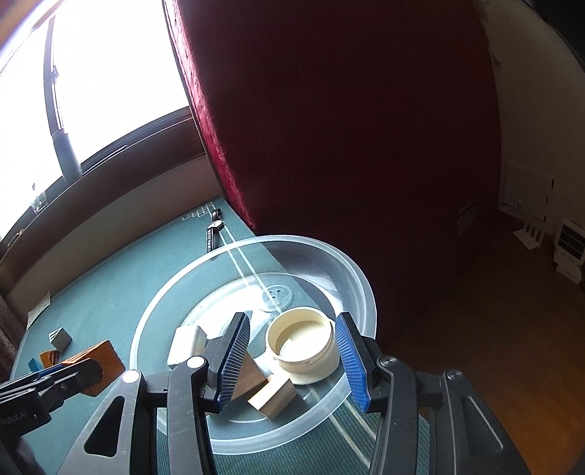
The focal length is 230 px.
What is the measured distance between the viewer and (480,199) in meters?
0.873

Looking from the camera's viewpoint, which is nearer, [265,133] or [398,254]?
[265,133]

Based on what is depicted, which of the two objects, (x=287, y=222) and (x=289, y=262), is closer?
(x=289, y=262)

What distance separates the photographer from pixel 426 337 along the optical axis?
2.363 ft

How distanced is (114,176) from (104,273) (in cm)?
25.7

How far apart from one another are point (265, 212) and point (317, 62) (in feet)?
1.023

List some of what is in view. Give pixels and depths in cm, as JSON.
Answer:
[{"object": "bowl", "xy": [181, 279], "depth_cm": 24.7}, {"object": "cream jar", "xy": [302, 343], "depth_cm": 16.4}]

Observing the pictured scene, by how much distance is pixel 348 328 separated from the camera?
0.325 ft

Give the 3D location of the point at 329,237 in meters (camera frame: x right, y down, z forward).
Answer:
(0.076, -0.001, 0.479)

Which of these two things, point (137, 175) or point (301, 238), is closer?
point (301, 238)

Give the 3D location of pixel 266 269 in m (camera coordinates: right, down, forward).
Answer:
(-0.031, 0.038, 0.274)

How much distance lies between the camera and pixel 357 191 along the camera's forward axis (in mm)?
475

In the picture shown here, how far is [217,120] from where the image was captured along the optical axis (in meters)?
0.331

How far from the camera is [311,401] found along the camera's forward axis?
0.132 m

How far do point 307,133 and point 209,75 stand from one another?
20.3 cm

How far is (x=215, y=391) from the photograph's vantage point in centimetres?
6.2

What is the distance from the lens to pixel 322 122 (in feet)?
1.279

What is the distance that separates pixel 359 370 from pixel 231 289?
0.210 m
